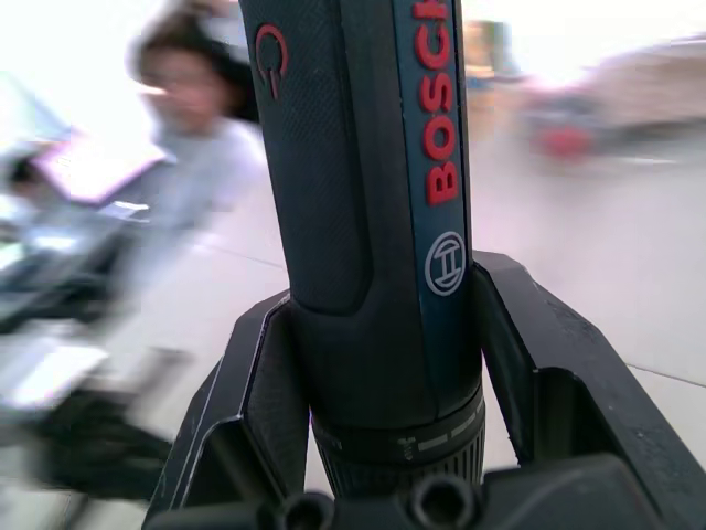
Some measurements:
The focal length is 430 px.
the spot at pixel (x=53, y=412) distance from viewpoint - 20.3 centimetres.
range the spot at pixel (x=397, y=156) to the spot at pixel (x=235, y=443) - 4.7 centimetres.
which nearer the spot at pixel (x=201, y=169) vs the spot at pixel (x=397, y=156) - The spot at pixel (x=397, y=156).
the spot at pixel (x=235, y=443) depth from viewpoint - 5.9 centimetres.
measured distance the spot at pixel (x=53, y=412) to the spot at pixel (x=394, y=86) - 22.9 centimetres.
